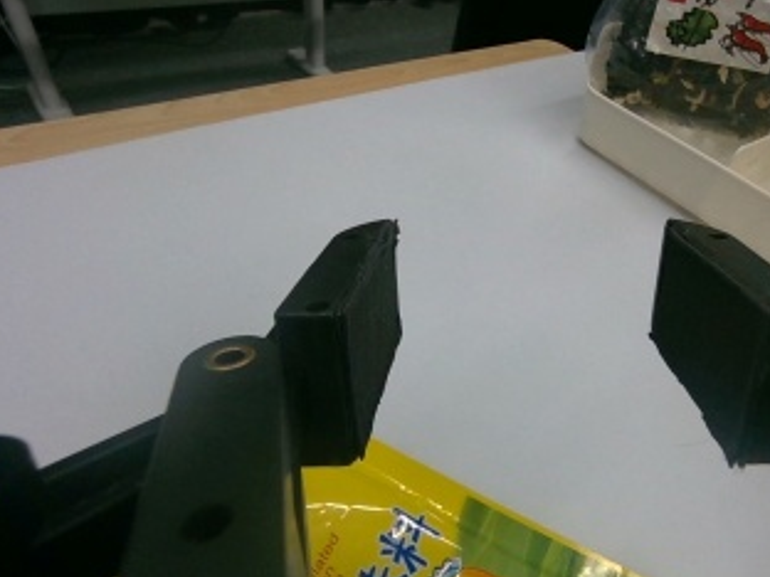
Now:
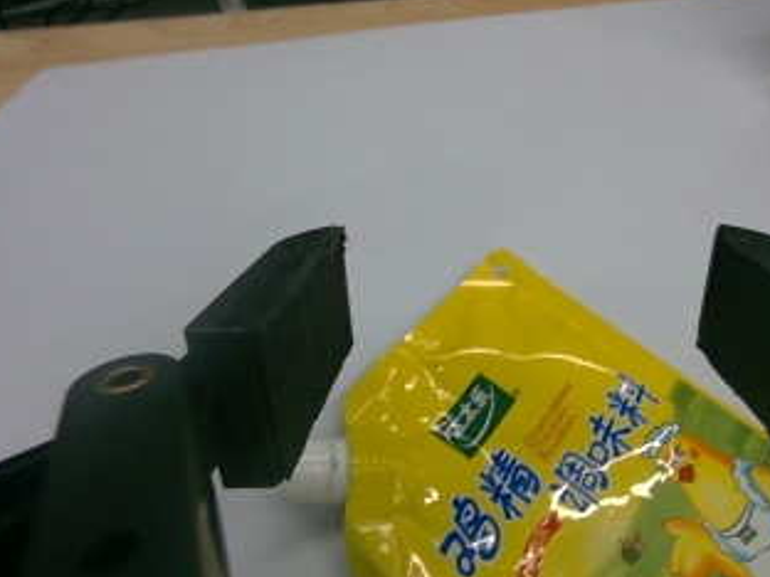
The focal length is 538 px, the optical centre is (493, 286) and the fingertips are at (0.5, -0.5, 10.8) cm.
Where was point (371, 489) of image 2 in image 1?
out of view
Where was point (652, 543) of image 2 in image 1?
out of view
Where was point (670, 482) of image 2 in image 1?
out of view
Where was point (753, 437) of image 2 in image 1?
[554, 546]
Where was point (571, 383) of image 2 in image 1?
[336, 535]
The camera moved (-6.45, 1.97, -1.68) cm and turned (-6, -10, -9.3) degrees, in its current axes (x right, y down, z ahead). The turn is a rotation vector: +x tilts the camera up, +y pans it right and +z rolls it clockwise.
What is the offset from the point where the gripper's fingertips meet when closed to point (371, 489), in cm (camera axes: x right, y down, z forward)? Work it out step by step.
Match in image 1: out of view, so can't triangulate
Depth ≈ 18.0 cm
Right of the camera = (x − centre x) × depth / focal length = (371 − 493) × 18.0 / 538 = -4.1 cm
Down from the camera = (y − centre y) × depth / focal length = (489 − 286) × 18.0 / 538 = 6.8 cm
Offset = (right, down, depth) − fingertips = (-4.1, 6.8, 18.0) − (0.5, -0.5, 10.8) = (-4.6, 7.3, 7.2) cm
Between the fingers? no
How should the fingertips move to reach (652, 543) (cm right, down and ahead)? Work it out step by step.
Match in image 1: out of view, so can't triangulate
Depth ≈ 18.3 cm
Right of the camera = (x − centre x) × depth / focal length = (652 − 493) × 18.3 / 538 = 5.4 cm
Down from the camera = (y − centre y) × depth / focal length = (543 − 286) × 18.3 / 538 = 8.7 cm
Offset = (right, down, depth) − fingertips = (5.4, 8.7, 18.3) − (0.5, -0.5, 10.8) = (4.9, 9.2, 7.5) cm
Between the fingers? no
